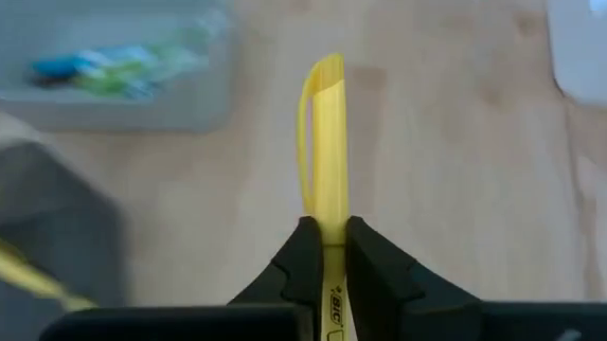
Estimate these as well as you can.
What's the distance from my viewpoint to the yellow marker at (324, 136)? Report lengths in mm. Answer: 98 mm
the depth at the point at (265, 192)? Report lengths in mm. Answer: 253 mm
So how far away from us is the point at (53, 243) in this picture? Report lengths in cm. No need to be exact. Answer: 24 cm
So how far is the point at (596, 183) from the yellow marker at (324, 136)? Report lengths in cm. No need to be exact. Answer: 26 cm
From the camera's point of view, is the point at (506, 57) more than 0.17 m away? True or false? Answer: True
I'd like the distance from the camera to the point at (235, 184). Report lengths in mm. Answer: 255 mm
